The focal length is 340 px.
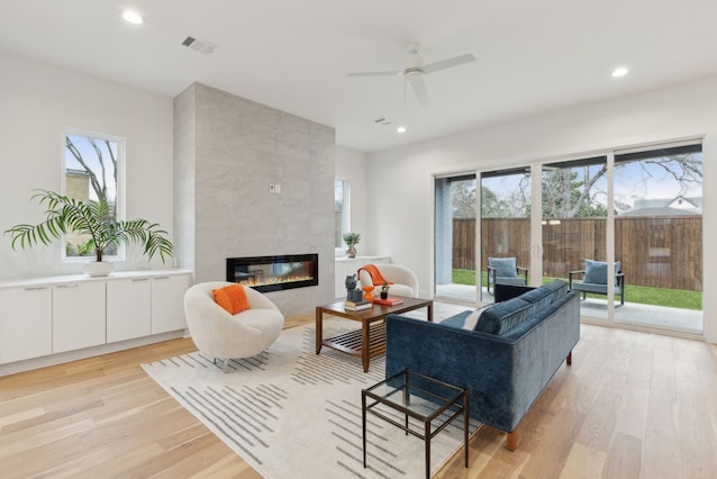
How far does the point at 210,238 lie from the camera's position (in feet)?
13.7

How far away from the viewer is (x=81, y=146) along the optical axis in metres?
3.92

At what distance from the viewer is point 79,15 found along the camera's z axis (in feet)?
9.21

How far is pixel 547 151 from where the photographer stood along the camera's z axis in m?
5.01

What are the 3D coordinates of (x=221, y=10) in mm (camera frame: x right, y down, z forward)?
(-1103, -1848, 2751)

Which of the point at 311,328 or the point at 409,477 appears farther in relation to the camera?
the point at 311,328

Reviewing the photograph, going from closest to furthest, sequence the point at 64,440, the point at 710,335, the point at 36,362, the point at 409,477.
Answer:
1. the point at 409,477
2. the point at 64,440
3. the point at 36,362
4. the point at 710,335

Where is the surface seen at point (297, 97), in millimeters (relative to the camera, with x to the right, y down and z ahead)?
(-802, -1863, 4462)

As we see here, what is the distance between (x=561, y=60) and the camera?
3.51 meters

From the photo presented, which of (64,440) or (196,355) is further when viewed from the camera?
(196,355)

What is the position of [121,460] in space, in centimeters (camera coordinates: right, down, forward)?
(-131, 123, 190)

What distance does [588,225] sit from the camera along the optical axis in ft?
15.6

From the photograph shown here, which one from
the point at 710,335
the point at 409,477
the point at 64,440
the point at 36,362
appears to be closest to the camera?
the point at 409,477

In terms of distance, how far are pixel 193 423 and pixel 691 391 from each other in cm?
376

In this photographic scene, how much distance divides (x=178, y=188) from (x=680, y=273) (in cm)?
636

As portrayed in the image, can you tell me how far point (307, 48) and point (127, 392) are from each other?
3.40 metres

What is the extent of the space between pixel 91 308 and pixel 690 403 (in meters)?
5.22

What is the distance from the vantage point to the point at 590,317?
4802mm

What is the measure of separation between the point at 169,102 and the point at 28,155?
63.3 inches

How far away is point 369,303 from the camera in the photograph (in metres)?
3.60

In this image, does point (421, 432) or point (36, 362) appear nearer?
point (421, 432)

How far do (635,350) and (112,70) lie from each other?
6428 millimetres

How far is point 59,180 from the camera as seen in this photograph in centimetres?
369
